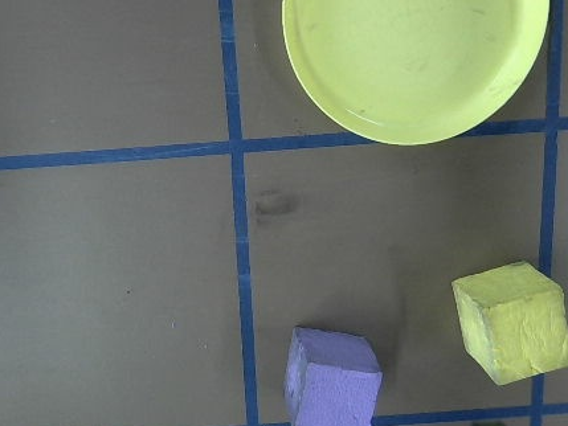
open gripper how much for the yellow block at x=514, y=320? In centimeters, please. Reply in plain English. Maybe 7.9 cm.
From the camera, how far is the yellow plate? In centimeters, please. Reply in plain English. Roughly 43.3 cm.
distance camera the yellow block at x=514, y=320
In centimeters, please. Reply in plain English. The camera is 42.6 cm from the yellow block at x=514, y=320.
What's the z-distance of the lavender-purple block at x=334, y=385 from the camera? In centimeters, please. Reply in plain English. About 43.1 cm from the camera.
